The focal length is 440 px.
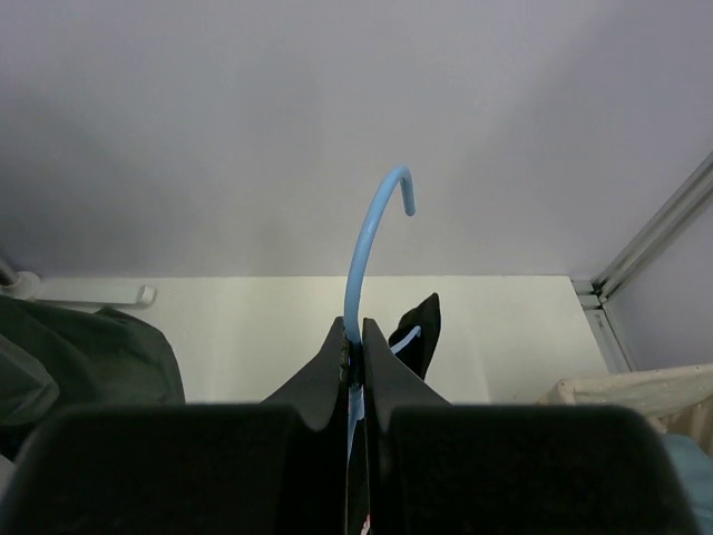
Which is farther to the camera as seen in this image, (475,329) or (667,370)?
(475,329)

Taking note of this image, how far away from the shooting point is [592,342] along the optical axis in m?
0.679

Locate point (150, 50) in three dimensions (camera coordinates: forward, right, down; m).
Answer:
(0.395, -0.192, -0.203)

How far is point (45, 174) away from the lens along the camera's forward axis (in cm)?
49.6

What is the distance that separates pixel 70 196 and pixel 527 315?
662 mm

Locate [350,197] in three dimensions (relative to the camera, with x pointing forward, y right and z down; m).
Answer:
(0.564, -0.014, -0.096)

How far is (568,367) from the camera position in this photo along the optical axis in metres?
0.649

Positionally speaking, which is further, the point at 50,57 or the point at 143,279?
the point at 143,279

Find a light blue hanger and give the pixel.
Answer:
(364, 239)

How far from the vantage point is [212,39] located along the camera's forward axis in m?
0.392

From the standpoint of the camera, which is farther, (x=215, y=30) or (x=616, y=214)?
(x=616, y=214)

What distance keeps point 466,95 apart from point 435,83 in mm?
38

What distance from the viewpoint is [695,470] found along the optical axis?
18.17 inches

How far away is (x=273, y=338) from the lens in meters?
0.629

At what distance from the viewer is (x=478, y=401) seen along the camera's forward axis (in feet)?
1.977

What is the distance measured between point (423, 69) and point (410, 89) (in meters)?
0.024

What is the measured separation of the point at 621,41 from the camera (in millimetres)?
425

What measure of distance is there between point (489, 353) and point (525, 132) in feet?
1.047
